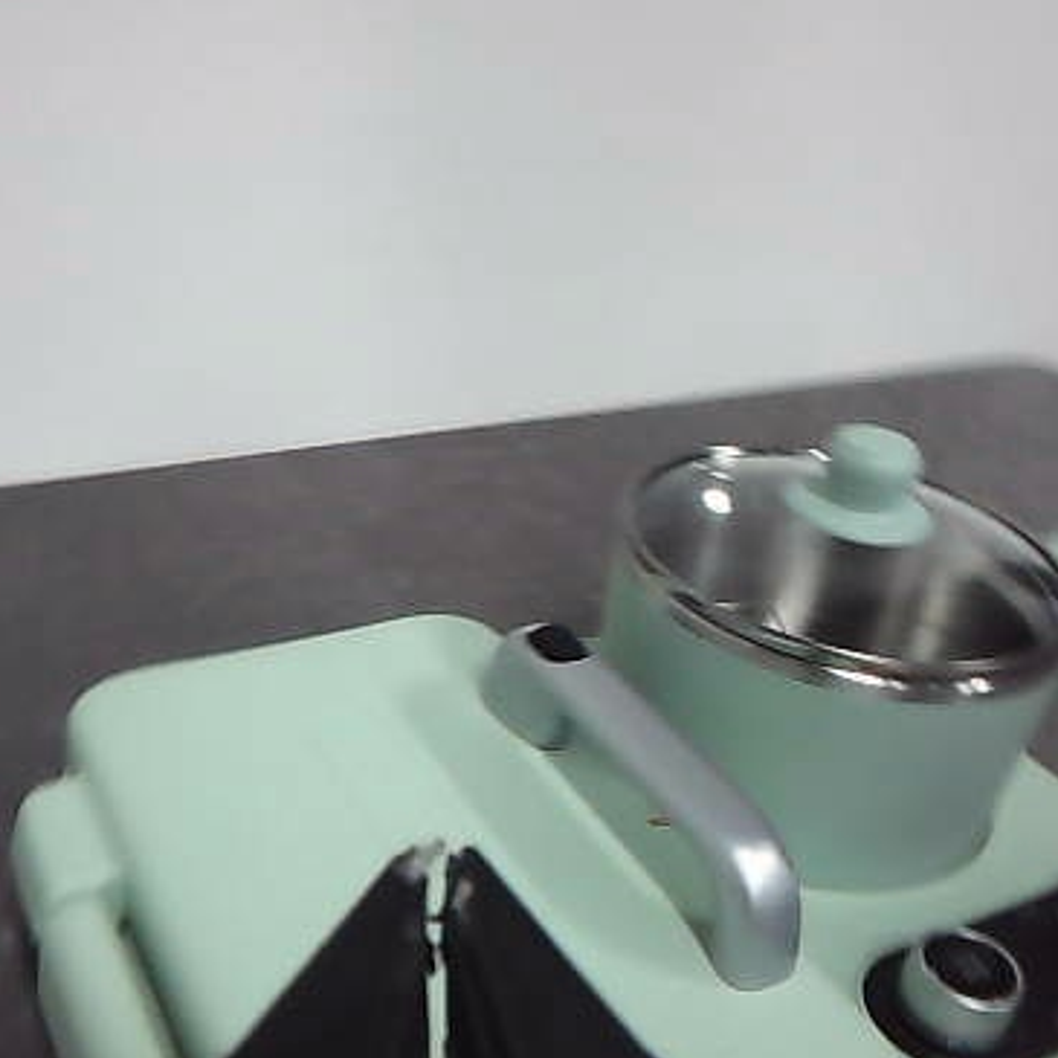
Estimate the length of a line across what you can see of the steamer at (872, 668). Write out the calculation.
Physical size ~ 14.9 cm
Endpoints: (621, 540), (1026, 747)
Size in pixels = sqrt((1026 - 621)**2 + (747 - 540)**2) = 455 px
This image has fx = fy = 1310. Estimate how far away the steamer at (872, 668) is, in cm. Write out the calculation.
Distance = focal length * physical size / size in pixels = 1310 * 14.9 / 455 = 42.9 cm
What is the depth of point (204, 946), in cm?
35.3
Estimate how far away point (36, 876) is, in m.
0.388
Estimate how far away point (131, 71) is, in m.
0.674
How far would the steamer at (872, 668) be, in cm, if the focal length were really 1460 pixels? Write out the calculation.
Distance = focal length * physical size / size in pixels = 1460 * 14.9 / 455 = 47.8 cm
